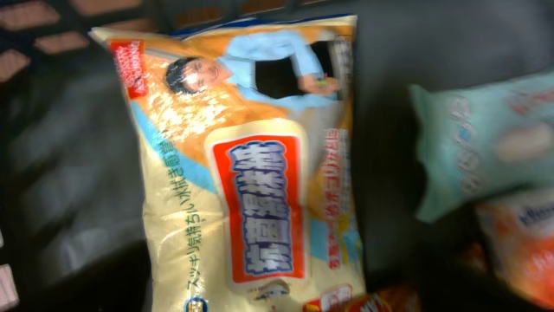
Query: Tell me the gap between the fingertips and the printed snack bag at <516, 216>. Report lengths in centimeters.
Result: ~16.2cm
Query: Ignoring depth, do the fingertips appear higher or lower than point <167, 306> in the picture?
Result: Higher
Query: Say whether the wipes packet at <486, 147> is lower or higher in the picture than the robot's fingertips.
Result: Higher
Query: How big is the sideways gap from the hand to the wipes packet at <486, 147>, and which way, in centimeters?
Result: Right 12.5cm
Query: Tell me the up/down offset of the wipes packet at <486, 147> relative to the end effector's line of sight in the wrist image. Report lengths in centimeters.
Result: Up 0.3cm
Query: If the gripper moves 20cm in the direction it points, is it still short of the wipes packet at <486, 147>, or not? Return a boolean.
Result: False
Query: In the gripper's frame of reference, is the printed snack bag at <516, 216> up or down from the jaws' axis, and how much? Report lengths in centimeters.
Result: Down 3.5cm
